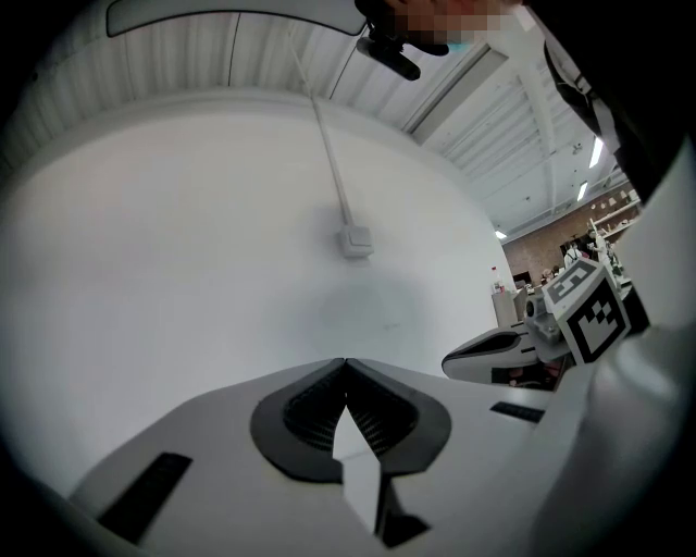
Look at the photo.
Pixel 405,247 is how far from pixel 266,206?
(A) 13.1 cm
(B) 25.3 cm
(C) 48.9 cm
C
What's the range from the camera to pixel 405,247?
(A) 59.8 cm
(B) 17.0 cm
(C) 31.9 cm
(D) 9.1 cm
A
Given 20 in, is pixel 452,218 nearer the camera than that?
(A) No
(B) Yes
A
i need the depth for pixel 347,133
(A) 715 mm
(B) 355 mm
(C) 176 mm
A
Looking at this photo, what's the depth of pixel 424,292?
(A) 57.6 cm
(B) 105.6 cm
A
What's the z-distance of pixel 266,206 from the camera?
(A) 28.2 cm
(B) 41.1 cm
B
